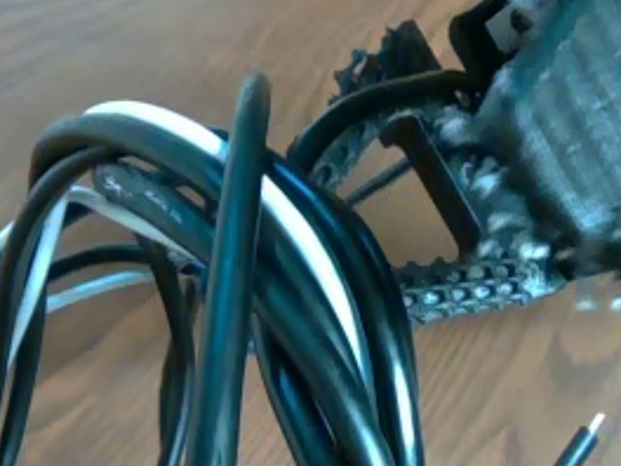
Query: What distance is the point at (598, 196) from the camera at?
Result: approx. 2.6 inches
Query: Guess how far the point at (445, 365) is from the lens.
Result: approx. 16.6 inches
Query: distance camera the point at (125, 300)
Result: approx. 16.3 inches
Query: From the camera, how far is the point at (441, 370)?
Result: approx. 16.6 inches
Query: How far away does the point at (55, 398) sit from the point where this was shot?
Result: approx. 14.5 inches
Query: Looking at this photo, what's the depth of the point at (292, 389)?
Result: approx. 3.3 inches
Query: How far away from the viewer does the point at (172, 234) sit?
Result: approx. 3.9 inches
